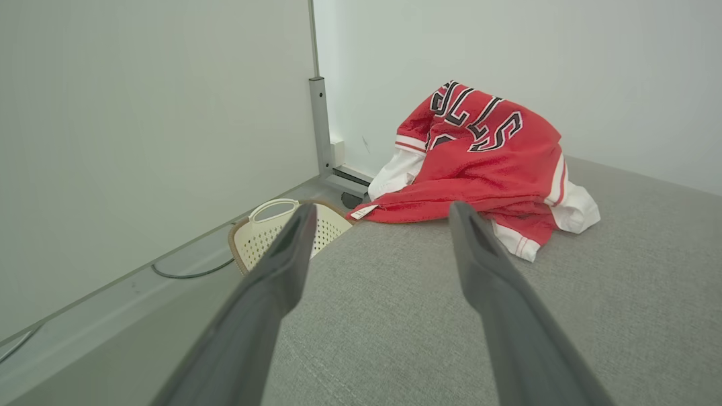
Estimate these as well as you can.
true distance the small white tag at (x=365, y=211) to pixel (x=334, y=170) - 27.2 inches.
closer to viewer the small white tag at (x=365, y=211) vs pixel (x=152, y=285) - The small white tag at (x=365, y=211).
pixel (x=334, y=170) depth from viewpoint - 42.9 inches.
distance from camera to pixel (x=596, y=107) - 23.0 inches.
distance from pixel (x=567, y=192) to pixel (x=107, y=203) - 30.1 inches.
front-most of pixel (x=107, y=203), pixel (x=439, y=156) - Pixel (x=439, y=156).
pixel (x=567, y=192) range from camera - 12.3 inches.
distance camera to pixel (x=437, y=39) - 29.4 inches.
